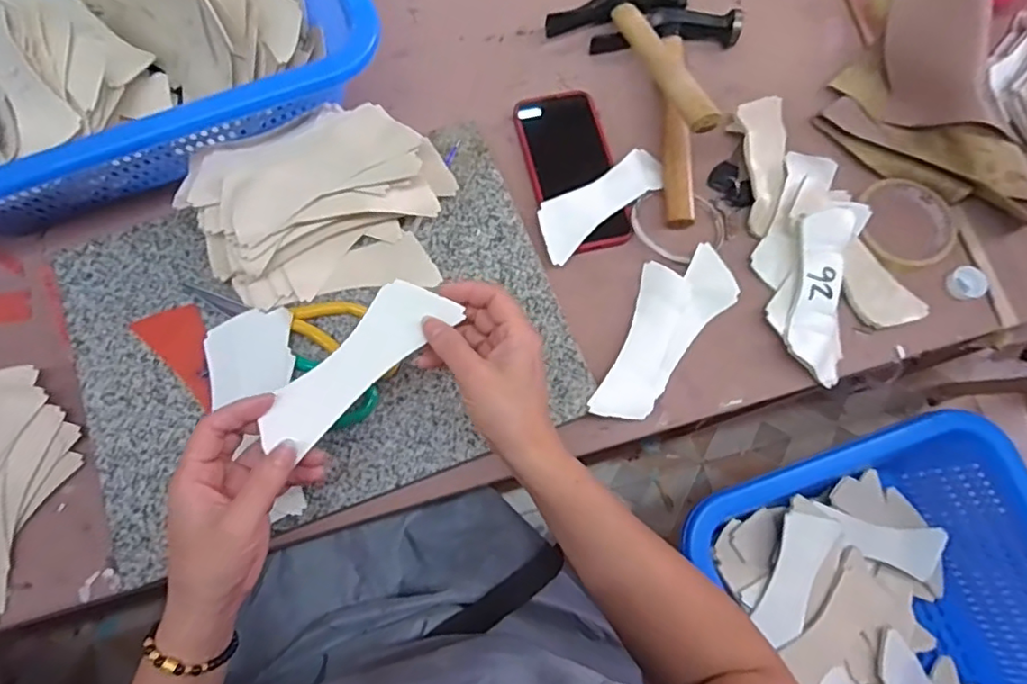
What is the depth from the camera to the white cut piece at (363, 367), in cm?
40.4
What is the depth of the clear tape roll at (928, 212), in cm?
54.8
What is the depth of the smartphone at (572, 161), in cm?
56.9
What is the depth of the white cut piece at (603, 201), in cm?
55.2
